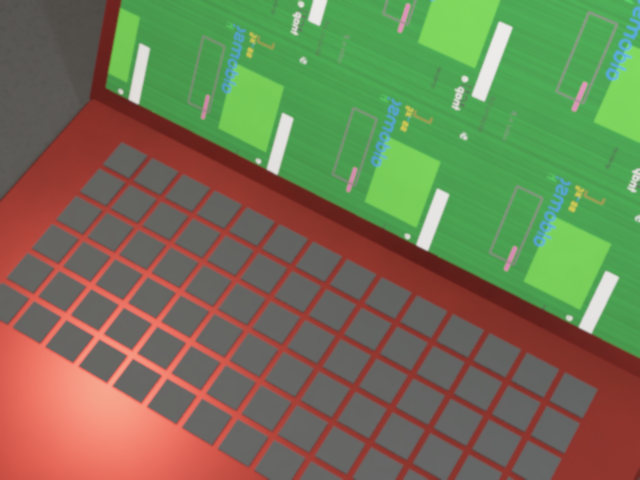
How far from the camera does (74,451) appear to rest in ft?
1.656

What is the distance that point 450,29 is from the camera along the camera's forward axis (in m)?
0.500

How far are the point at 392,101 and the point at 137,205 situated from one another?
13.8 centimetres

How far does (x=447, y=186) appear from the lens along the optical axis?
0.529 meters

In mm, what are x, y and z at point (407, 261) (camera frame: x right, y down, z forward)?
(42, 10, 554)

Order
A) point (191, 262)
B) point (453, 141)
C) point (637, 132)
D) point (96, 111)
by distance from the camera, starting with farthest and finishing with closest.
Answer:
point (96, 111) > point (191, 262) > point (453, 141) > point (637, 132)

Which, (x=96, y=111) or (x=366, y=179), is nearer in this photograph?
(x=366, y=179)

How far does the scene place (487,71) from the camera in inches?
19.65

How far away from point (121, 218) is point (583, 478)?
0.815ft

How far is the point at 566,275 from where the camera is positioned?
0.519 m

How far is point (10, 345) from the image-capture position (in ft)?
1.743

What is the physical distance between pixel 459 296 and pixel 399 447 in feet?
0.266

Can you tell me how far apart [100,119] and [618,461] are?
0.305 metres

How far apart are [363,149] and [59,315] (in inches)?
6.34

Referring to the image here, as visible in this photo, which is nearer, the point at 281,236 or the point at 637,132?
the point at 637,132

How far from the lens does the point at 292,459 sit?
50.2 cm

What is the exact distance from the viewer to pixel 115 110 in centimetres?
60.1

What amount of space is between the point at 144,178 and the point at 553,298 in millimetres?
208

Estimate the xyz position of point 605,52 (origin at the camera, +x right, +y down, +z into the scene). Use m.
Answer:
(0.116, -0.076, 0.473)

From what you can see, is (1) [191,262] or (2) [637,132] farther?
(1) [191,262]

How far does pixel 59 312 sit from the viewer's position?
0.540 m

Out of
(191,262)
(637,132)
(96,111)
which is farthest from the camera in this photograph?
(96,111)

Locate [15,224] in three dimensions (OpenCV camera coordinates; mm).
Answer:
(-148, -8, 565)
